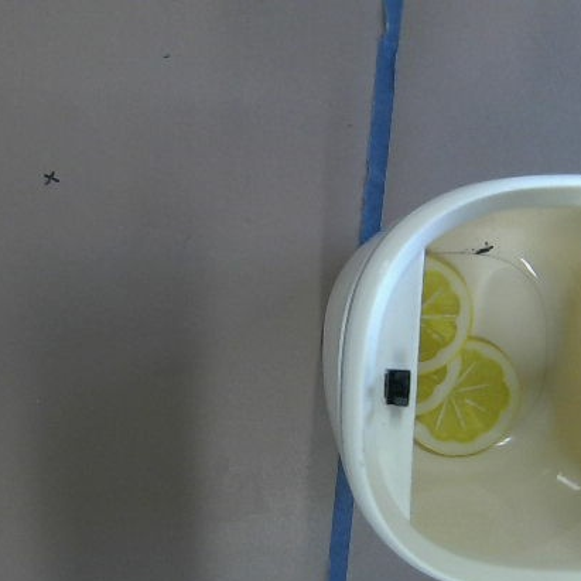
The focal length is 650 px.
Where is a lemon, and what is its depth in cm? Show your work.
Pixel: (474, 416)
Edge pixels: (442, 454), (506, 356)
Size in pixels = √((506 - 442)² + (454 - 356)²) = 117 px
Real size ≈ 6.0 cm
Distance from the camera = focal length · real size / size in pixels = 650 · 6.0 / 117 = 33.3 cm
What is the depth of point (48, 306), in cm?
35.0
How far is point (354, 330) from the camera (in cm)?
20.8
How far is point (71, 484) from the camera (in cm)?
35.9
